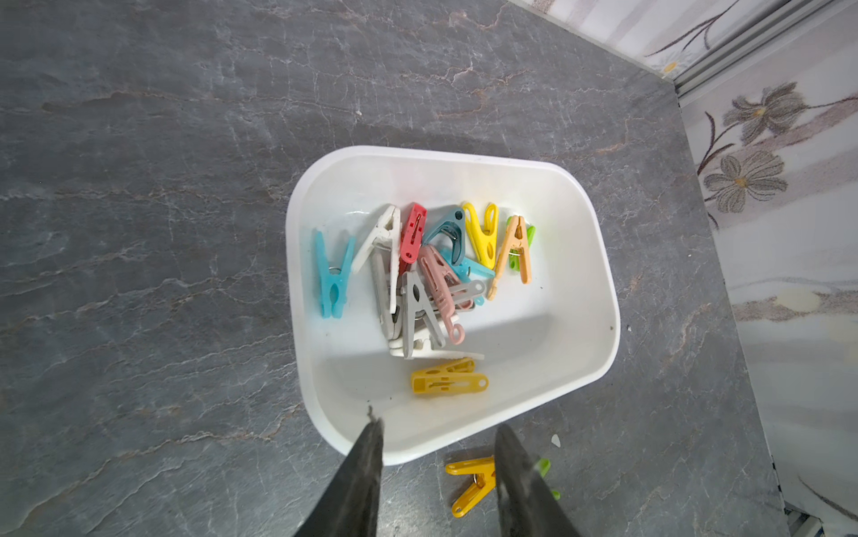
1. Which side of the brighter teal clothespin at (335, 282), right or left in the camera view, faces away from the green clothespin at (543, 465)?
left
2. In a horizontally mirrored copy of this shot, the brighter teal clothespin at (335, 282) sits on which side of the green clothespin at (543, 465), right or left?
right
